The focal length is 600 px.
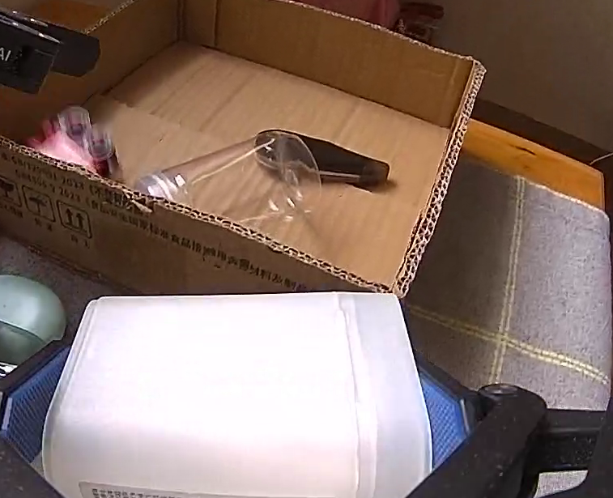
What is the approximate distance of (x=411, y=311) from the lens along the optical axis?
34.0 cm

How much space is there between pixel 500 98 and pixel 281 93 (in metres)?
1.132

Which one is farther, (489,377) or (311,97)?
(311,97)

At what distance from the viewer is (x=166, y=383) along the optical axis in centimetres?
10.7

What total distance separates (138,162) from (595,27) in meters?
1.233

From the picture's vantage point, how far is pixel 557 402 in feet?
1.020

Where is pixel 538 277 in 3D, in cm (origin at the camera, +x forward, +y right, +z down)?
(37.4, 15.2, 2.0)

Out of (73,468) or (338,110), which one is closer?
(73,468)

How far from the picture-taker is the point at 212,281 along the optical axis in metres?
0.278

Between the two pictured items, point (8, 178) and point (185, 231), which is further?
point (8, 178)

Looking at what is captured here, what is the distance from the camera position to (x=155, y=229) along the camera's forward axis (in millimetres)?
268

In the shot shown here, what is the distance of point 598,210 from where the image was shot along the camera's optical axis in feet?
1.421

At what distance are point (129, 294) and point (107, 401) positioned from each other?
0.218 meters

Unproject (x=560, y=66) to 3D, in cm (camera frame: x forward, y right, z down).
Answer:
(130.6, 61.7, -42.1)

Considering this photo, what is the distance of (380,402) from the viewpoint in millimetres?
107

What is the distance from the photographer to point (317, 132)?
0.414 meters

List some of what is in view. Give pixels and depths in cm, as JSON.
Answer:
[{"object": "white plastic bottle", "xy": [232, 389], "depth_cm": 10.7}]

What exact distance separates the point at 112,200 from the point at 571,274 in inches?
11.61
